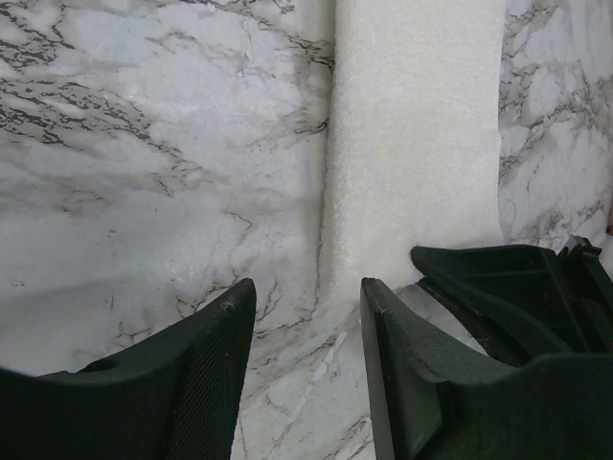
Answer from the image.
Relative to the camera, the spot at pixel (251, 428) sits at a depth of 22 centimetres.
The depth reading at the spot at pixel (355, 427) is 28 centimetres.
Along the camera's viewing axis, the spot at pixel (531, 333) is 21 centimetres out.
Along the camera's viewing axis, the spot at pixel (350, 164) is 21 centimetres out.
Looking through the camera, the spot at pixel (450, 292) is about 24 centimetres away.
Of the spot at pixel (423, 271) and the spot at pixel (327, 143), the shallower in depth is the spot at pixel (327, 143).
